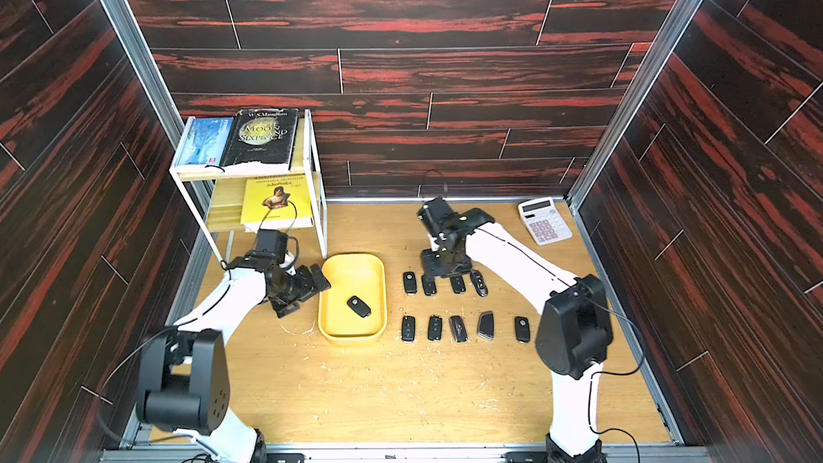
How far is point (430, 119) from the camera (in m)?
1.020
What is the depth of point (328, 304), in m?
0.993
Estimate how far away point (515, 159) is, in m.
1.138
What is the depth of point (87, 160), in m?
0.737
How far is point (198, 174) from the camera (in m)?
0.824
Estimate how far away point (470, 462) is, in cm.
77.9
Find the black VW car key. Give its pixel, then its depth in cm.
(358, 305), 98.4 cm
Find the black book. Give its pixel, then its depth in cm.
(256, 135), 88.0 cm
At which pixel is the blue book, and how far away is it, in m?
(206, 143), 0.870 m
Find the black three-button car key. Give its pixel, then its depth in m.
(436, 323), 0.951 m
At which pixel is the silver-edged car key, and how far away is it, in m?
(459, 332), 0.931 m
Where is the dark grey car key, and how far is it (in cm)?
(485, 320), 96.0 cm
